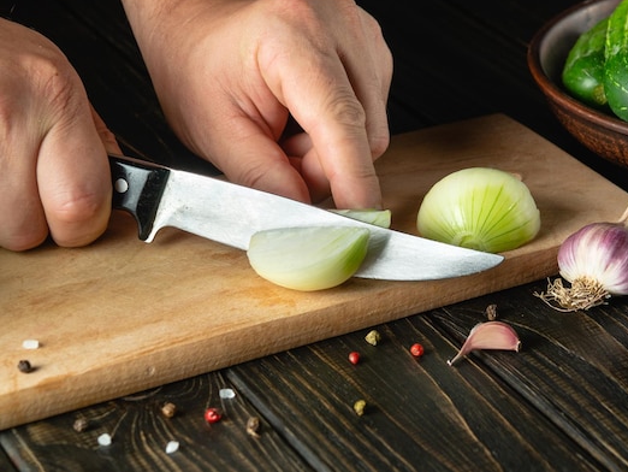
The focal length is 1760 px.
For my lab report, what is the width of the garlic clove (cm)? about 1.5 cm
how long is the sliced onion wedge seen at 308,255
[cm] about 6.5 cm
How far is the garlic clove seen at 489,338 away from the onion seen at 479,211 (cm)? about 8.8 cm
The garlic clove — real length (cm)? about 4.0 cm
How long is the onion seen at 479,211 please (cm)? about 6.8 cm
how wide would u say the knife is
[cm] about 3.6 cm
